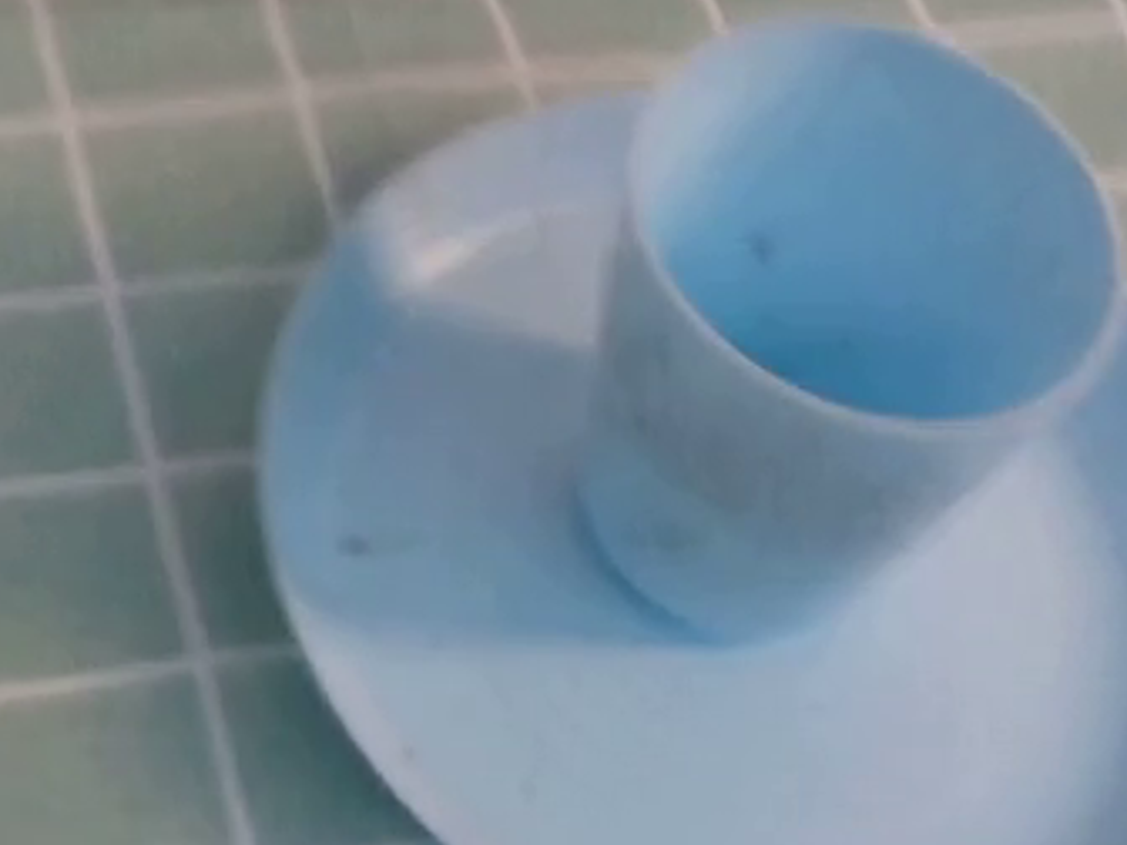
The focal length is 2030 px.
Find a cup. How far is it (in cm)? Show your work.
Location: (836, 313)
Edges: (581, 486), (1035, 104)
Span in the image = sqrt((1035 - 581)**2 + (486 - 104)**2) = 593 px
Actual span ~ 9.6 cm
Distance = focal length * actual span / span in the image = 2030 * 9.6 / 593 = 32.9 cm
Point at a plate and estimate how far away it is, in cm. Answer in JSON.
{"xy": [971, 786], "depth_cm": 35.9}
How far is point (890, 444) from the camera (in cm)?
29.7
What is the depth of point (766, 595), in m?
0.346
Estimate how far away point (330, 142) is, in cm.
40.7
